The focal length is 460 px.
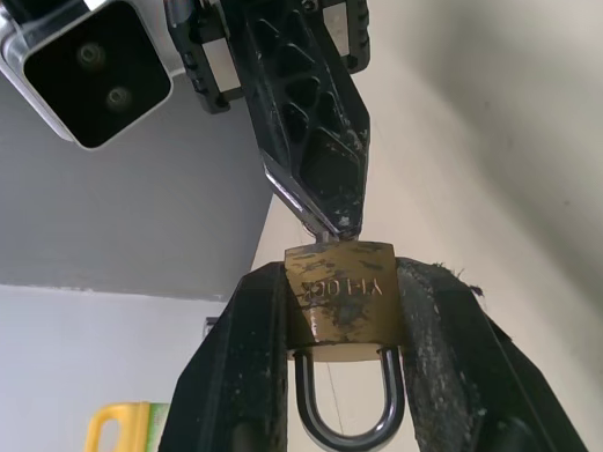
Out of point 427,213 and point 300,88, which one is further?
point 427,213

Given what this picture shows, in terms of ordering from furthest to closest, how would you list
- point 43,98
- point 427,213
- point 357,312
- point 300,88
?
1. point 427,213
2. point 43,98
3. point 300,88
4. point 357,312

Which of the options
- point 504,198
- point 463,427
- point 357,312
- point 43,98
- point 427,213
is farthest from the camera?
point 427,213

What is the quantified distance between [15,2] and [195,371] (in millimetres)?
119

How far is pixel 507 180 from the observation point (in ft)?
0.65

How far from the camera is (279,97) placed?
111 millimetres

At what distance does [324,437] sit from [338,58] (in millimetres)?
89

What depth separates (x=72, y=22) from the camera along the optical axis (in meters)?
0.14

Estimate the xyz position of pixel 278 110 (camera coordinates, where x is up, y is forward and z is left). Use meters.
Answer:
(0.028, 0.111, 0.006)

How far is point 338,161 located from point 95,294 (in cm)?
84.7

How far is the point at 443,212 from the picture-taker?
245mm

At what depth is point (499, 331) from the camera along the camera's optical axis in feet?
0.23

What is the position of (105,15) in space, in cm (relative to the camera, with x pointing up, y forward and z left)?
(6.5, 14.0, 6.0)

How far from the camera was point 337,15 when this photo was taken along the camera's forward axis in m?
0.14

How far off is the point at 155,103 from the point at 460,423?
5.79 inches

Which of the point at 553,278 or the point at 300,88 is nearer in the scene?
the point at 300,88

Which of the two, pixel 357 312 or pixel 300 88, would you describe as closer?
pixel 357 312

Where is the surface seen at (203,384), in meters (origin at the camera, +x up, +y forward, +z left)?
(-0.023, 0.064, 0.014)

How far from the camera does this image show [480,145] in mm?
220

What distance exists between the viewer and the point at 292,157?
0.352ft

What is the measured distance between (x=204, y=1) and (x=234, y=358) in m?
0.11

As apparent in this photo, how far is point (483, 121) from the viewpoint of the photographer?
0.22m

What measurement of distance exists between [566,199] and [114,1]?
0.545 feet
